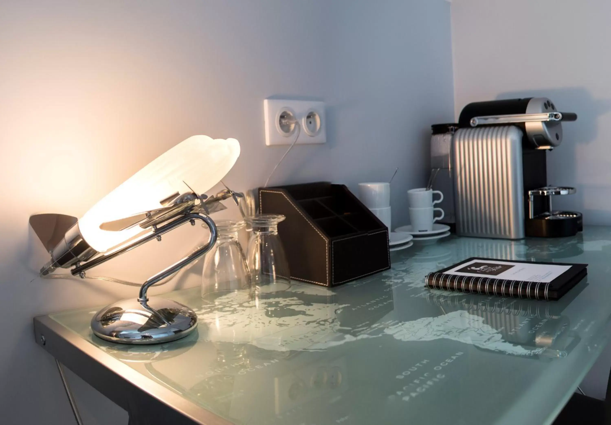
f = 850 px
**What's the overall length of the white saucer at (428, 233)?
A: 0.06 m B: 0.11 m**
B: 0.11 m

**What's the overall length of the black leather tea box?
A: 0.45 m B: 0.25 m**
B: 0.25 m

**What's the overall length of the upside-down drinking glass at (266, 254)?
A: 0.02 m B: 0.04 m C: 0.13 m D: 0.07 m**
C: 0.13 m

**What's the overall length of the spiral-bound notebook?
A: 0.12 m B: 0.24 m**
B: 0.24 m

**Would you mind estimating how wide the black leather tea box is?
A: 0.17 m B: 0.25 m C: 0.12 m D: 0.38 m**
A: 0.17 m

